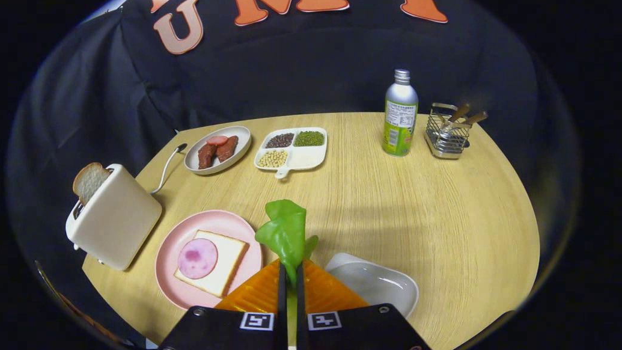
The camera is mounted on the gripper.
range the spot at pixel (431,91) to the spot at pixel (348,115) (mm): 305
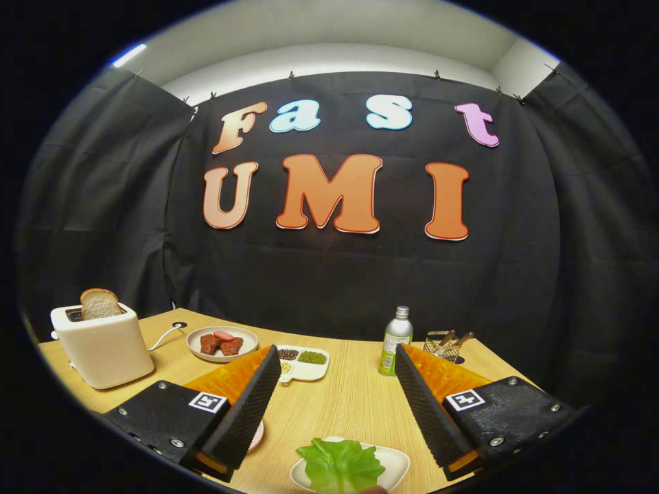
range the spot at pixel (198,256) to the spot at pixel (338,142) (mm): 878
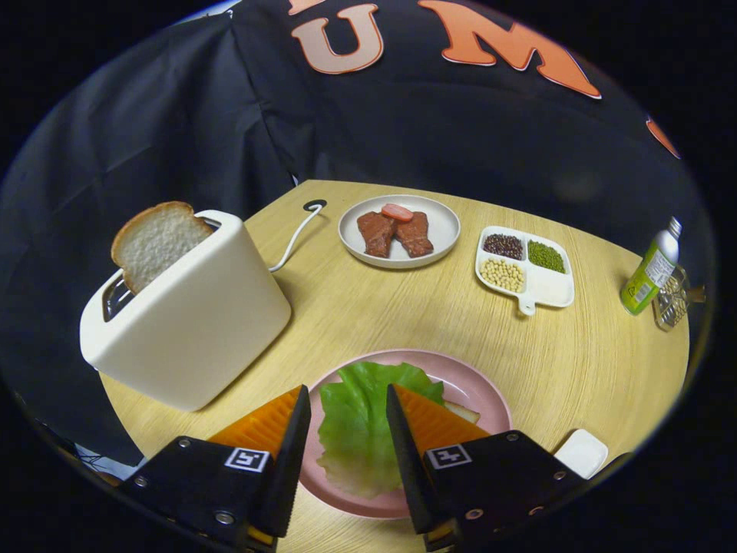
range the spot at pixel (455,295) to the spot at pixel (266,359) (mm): 262
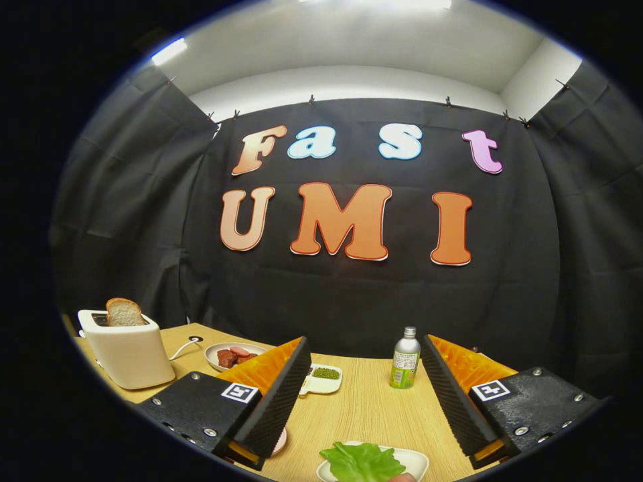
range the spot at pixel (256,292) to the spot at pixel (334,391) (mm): 612
